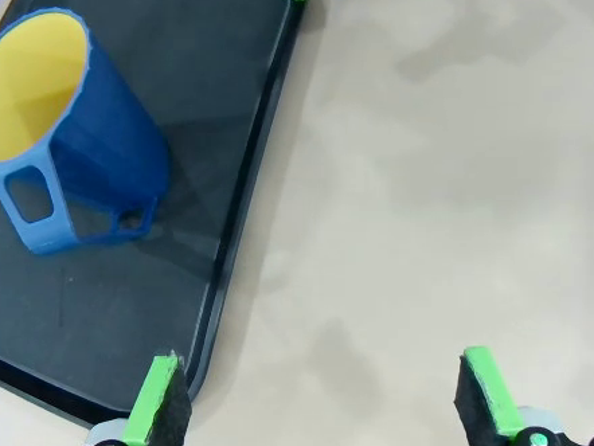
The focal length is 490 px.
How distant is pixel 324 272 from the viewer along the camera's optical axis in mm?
269

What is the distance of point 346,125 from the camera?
0.29m

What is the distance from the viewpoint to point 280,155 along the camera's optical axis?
289 millimetres

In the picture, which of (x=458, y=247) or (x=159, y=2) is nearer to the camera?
(x=458, y=247)

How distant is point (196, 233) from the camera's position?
0.28m

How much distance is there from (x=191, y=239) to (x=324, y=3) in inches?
7.14

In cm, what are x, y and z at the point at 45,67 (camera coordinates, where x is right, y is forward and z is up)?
(-13.1, 22.0, 8.0)

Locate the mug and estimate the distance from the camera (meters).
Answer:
[62, 140], 0.180 meters

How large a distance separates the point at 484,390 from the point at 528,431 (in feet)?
0.06

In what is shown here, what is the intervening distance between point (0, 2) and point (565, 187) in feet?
1.63

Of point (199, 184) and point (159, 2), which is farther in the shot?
point (159, 2)

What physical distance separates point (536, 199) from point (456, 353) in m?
0.10

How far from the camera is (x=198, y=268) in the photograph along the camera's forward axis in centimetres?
27.7

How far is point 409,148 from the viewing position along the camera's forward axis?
10.96 inches

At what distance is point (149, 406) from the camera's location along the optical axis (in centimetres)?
11.2

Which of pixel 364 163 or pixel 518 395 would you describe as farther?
pixel 364 163

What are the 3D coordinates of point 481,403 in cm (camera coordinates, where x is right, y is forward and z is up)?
(4.5, 10.9, -4.5)

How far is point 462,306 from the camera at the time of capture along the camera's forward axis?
0.831ft
